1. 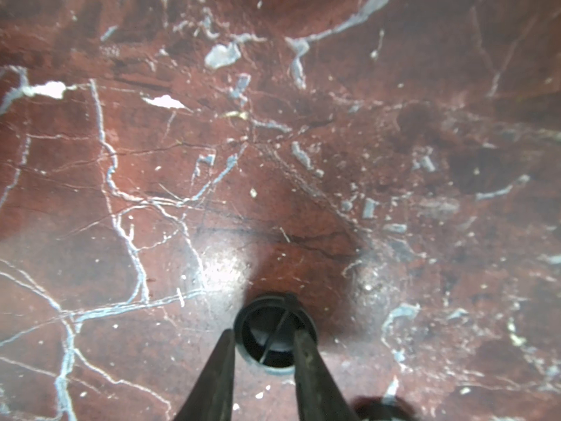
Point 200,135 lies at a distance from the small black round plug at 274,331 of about 0.083 meters.
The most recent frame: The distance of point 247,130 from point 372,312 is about 0.085 meters.
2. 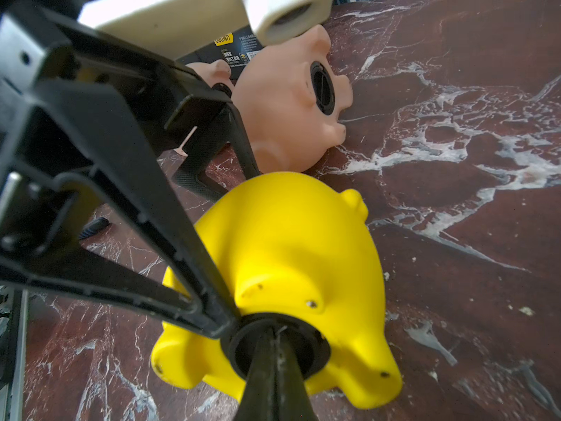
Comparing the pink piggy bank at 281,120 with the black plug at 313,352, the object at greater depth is the pink piggy bank.
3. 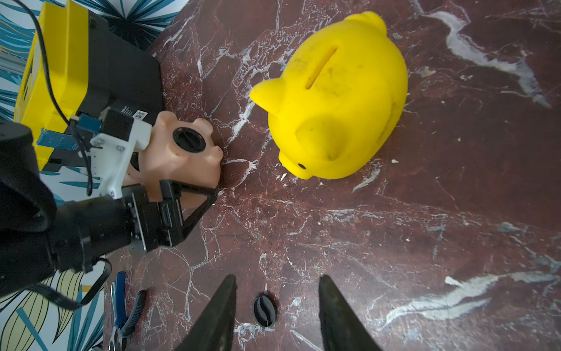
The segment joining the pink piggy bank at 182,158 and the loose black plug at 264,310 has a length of 0.208 meters.
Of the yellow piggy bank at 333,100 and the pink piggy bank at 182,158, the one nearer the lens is the yellow piggy bank.
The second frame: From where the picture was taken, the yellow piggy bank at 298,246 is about 0.087 meters away.
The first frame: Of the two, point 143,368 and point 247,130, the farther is point 143,368.
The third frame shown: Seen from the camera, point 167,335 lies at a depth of 0.366 meters.
